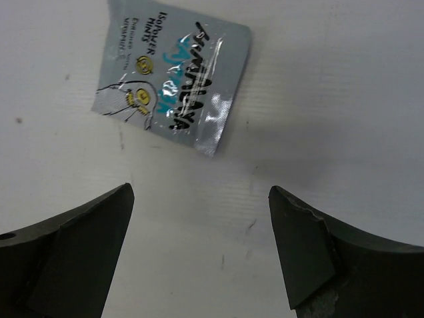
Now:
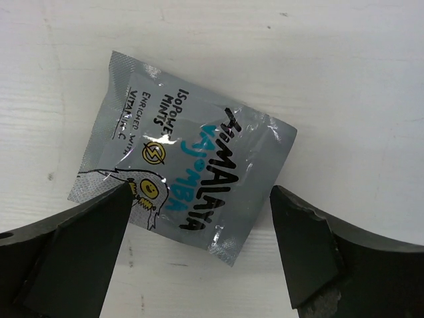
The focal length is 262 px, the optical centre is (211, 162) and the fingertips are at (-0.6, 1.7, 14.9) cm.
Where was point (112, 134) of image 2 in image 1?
[115, 55]
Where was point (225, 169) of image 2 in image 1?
[199, 74]
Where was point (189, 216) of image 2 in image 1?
[175, 117]
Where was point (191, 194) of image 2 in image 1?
[175, 97]
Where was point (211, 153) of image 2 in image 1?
[187, 61]
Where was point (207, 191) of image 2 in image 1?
[187, 95]
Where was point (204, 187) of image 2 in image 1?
[185, 91]
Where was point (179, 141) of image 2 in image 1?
[161, 54]
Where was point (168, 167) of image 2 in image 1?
[155, 75]
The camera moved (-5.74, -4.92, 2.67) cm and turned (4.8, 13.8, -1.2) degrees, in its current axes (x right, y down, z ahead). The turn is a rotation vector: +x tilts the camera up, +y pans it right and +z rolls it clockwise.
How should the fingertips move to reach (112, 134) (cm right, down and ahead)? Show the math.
In image 1: (115, 55)
Lens distortion: small
Corrected for the turn = (115, 55) rotated by (-4.8, -13.8, 1.2) degrees = (42, 65)
Shift in x = 42 - 112 = -70 px
Pixels from centre = 42 - 211 = -169 px
Depth = (focal length * move right - pixels from centre * move ahead) / shift = (262 * (-5.74) - (-169) * 2.67) / (-70) = (-1503.88 - (-451.23)) / (-70) = -1052.65 / (-70) = 15.0 cm
Right of the camera = (x - centre x) * depth / focal length = (112 - 211) * 15.0 / 262 = -5.7 cm
Down from the camera = (y - centre y) * depth / focal length = (134 - 162) * 15.0 / 262 = -1.6 cm
From the fingertips = (right, down, depth) - fingertips = (-5.7, -1.6, 15.0) - (-0.6, 1.7, 14.9) = (-5.1, -3.3, 0.1) cm
Would the fingertips close on that exact spot? no
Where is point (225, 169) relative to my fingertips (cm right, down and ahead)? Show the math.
In image 1: (199, 74)
Lens distortion: small
Corrected for the turn = (199, 74) rotated by (-4.8, -13.8, 1.2) degrees = (137, 94)
Shift in x = 137 - 225 = -88 px
Pixels from centre = 137 - 211 = -74 px
Depth = (focal length * move right - pixels from centre * move ahead) / shift = (262 * (-5.74) - (-74) * 2.67) / (-88) = (-1503.88 - (-197.58)) / (-88) = -1306.3 / (-88) = 14.8 cm
Right of the camera = (x - centre x) * depth / focal length = (225 - 211) * 14.8 / 262 = 0.8 cm
Down from the camera = (y - centre y) * depth / focal length = (169 - 162) * 14.8 / 262 = 0.4 cm
From the fingertips = (right, down, depth) - fingertips = (0.8, 0.4, 14.8) - (-0.6, 1.7, 14.9) = (1.4, -1.3, -0.1) cm
Would the fingertips close on that exact spot? maybe
